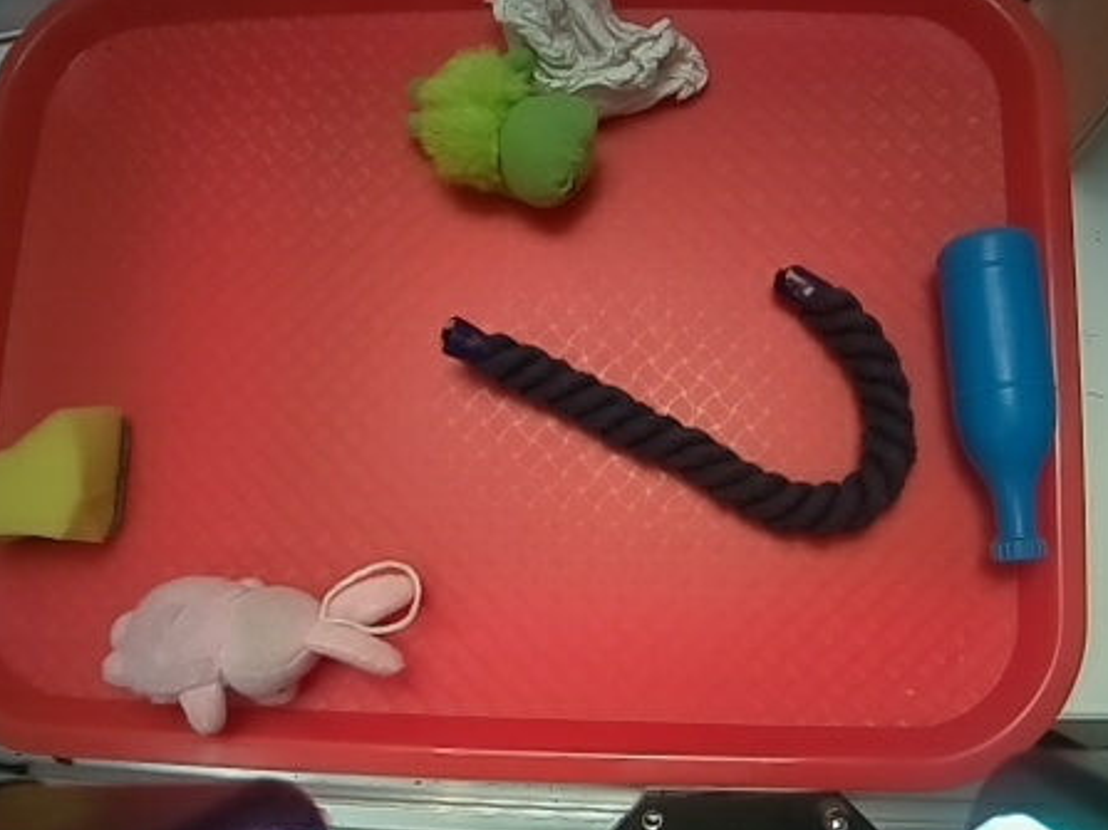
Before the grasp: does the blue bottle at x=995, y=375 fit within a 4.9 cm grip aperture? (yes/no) yes
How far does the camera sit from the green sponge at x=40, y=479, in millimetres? 271 mm
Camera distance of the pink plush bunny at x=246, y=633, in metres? 0.263 m
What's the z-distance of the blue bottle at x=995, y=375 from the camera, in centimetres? 26.8 cm
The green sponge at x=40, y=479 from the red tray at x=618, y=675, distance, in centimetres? 21.1 cm
